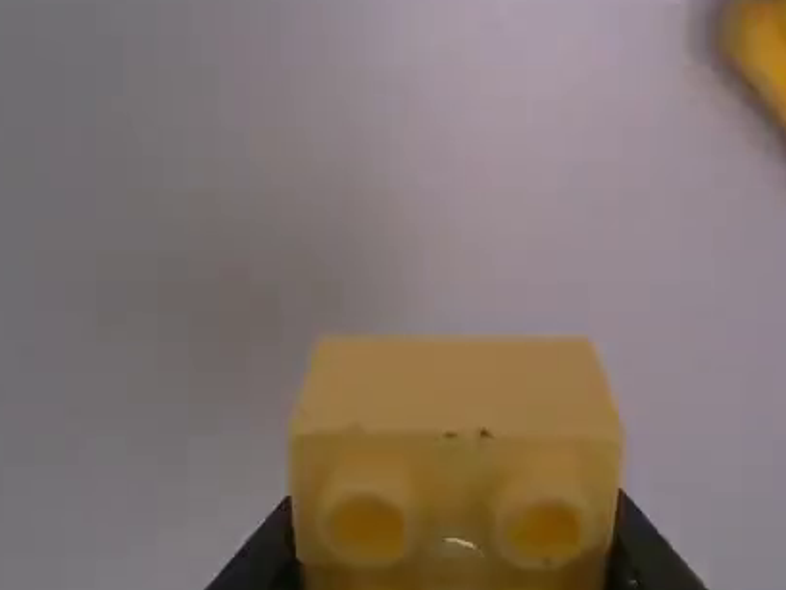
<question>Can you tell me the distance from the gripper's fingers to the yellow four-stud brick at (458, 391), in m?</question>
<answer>0.023 metres.</answer>
